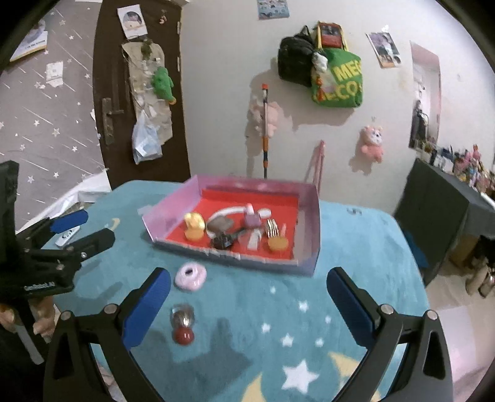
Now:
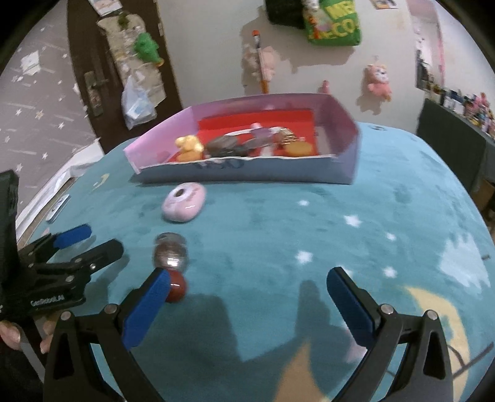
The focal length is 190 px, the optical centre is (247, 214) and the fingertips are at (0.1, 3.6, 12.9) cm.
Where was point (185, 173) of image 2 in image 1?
[191, 252]
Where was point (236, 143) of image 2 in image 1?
[232, 228]
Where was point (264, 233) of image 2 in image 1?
[243, 309]
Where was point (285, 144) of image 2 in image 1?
[269, 235]
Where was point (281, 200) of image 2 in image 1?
[258, 286]
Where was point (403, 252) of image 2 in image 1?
[334, 330]
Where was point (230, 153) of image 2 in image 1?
[226, 240]
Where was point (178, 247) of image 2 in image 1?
[189, 313]
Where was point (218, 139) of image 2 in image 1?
[218, 218]
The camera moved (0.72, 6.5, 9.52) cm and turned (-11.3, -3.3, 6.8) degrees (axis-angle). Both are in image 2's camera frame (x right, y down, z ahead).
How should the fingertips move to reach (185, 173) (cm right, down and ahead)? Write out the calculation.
Same point in image 1: (191, 252)
Lens distortion: too large to triangulate
Depth ~ 23.2 cm
Right of the camera ~ -8.1 cm
Down from the camera ~ -5.2 cm
Offset = (right, down, depth) - fingertips = (-8.1, -5.2, 23.2) - (0.1, 3.6, 12.9) = (-8.2, -8.8, 10.3) cm
If I closed now, would that point be between the fingertips? no
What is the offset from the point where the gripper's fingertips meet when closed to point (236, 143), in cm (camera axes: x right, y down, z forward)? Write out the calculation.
Same point in image 1: (232, 228)
Lens distortion: small
Without the rotation = (232, 228) rotated by (11.3, 3.3, -6.8) degrees = (242, 192)
Disparity in y = 192 - 143 = 49 px
Pixels from centre = 192 - 214 = -22 px
Depth = (focal length * move down - pixels from centre * move ahead) / disparity = (190 * 6.5 - (-22) * 9.52) / 49 = (1235 - (-209.44)) / 49 = 1444.44 / 49 = 29.5 cm
Right of the camera ~ -1.8 cm
Down from the camera ~ -11.6 cm
Offset = (right, down, depth) - fingertips = (-1.8, -11.6, 29.5) - (0.1, 3.6, 12.9) = (-1.9, -15.2, 16.6) cm
If I closed now, would that point be between the fingertips? no
